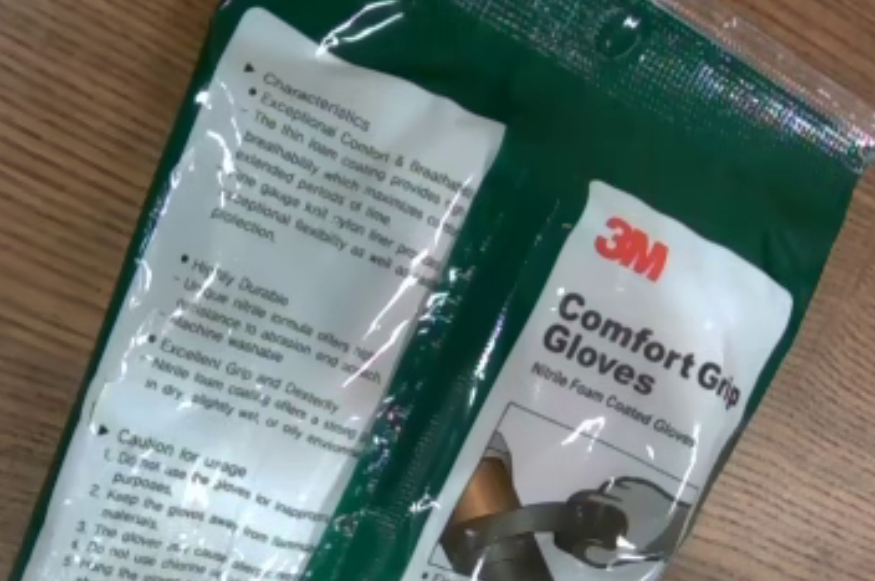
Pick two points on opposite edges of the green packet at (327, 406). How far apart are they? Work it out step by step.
Real size ≈ 12.8 cm
Opposite edges: (104, 326), (684, 535)
Apparent size = √((684 − 104)² + (535 − 326)²) = 617 px
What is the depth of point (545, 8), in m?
0.153
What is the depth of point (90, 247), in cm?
15.0
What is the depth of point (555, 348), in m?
0.161
